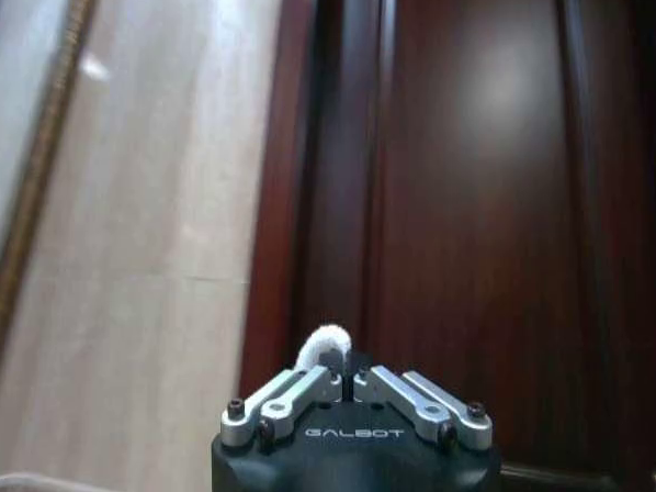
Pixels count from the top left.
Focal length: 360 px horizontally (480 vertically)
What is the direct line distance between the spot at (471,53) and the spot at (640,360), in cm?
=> 52.3 cm.
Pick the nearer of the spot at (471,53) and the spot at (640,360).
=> The spot at (640,360).
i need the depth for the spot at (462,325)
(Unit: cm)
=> 64.8 cm.
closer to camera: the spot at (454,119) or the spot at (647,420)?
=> The spot at (647,420).
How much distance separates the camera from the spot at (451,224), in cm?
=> 69.2 cm.
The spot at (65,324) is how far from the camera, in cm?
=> 68.1 cm.
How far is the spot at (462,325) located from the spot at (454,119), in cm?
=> 31.7 cm.
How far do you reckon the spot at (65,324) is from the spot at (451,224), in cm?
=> 75.9 cm.
